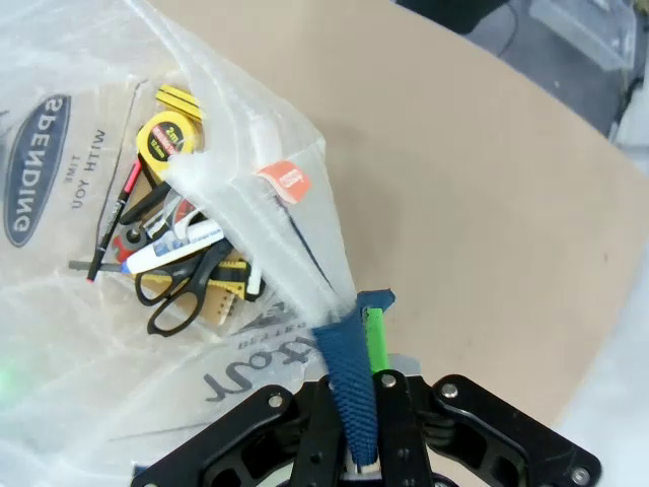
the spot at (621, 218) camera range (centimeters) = 39.3
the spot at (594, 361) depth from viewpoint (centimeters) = 42.5
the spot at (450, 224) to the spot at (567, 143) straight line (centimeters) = 19.5
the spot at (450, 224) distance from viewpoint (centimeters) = 38.1
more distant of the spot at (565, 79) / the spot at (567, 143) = spot at (565, 79)
